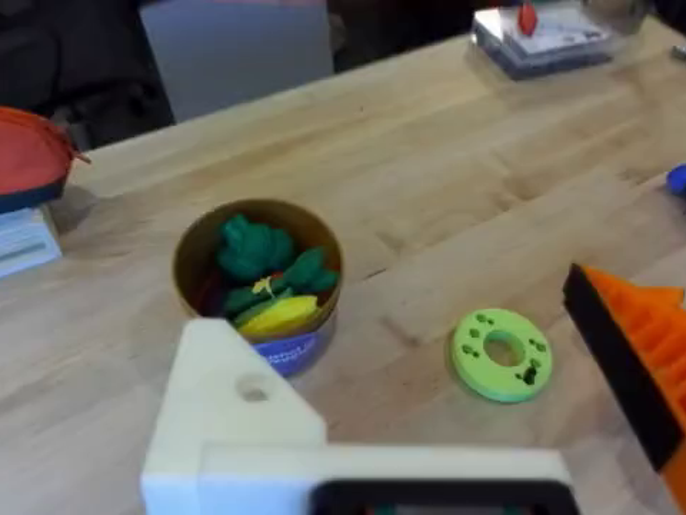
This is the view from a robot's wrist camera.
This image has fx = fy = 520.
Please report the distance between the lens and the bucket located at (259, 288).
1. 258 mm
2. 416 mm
2. 416 mm

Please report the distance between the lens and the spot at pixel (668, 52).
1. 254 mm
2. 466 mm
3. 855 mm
3. 855 mm

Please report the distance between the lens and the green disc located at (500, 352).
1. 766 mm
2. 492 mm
2. 492 mm

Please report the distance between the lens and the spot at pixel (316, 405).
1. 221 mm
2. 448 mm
2. 448 mm

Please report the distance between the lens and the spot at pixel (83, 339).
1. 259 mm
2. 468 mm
2. 468 mm

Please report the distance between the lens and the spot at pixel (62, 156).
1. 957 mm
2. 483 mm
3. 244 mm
2. 483 mm

